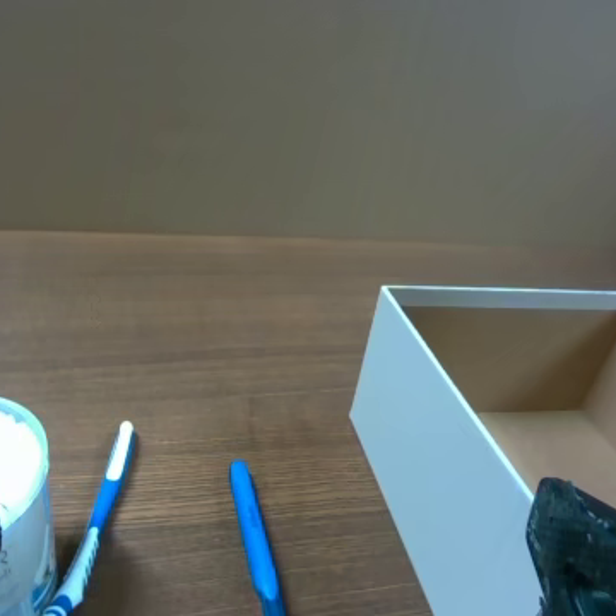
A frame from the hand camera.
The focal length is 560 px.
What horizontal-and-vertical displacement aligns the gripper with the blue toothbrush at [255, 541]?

0.2 inches to the left and 5.9 inches down.

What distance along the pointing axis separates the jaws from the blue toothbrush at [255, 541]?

4.9 inches.

